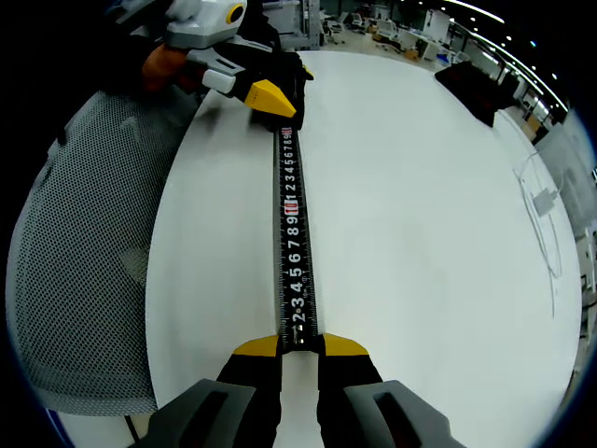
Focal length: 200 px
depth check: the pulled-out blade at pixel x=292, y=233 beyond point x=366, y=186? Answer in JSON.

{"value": false}

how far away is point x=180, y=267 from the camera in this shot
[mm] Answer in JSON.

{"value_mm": 144}

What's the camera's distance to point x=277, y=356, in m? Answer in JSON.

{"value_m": 0.082}

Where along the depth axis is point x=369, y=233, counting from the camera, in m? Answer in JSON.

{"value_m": 0.152}

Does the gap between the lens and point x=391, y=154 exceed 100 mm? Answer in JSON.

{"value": true}

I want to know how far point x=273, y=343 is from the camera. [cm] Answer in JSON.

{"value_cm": 8.9}

